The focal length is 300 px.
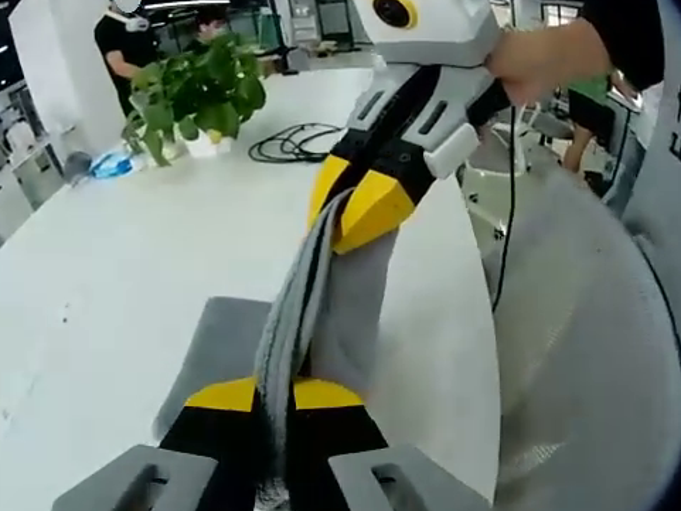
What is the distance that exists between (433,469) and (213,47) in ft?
2.450

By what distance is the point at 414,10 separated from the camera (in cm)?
11.5

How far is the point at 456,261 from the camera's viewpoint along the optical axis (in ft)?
1.312

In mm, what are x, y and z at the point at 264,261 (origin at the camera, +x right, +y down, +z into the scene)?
(-106, 8, 407)

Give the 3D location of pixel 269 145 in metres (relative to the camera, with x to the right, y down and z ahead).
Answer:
(-0.171, -0.277, 0.701)

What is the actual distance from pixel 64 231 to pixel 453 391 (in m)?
0.828

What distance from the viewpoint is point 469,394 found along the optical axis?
0.265m

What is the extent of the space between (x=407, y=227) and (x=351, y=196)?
30.9cm

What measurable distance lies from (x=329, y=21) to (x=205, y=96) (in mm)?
6277

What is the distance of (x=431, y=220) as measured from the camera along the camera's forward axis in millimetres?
466

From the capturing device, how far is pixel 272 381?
9.7 cm

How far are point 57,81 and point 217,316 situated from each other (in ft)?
11.252

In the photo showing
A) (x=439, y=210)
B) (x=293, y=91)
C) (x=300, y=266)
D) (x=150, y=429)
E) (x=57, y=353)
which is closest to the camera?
(x=300, y=266)

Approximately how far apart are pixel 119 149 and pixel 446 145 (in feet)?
3.543

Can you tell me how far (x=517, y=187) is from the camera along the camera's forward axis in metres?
1.893

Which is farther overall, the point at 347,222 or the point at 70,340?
the point at 70,340

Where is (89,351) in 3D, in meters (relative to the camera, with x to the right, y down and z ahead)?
(-0.327, 0.138, 0.283)

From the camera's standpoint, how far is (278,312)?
0.396 feet

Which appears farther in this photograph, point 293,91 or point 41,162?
point 41,162

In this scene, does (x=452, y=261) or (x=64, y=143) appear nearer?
(x=452, y=261)

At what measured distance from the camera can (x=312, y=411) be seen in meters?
0.081

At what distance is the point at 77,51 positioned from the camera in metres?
1.506

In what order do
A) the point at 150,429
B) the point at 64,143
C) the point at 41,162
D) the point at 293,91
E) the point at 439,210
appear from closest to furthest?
the point at 150,429 → the point at 439,210 → the point at 293,91 → the point at 64,143 → the point at 41,162
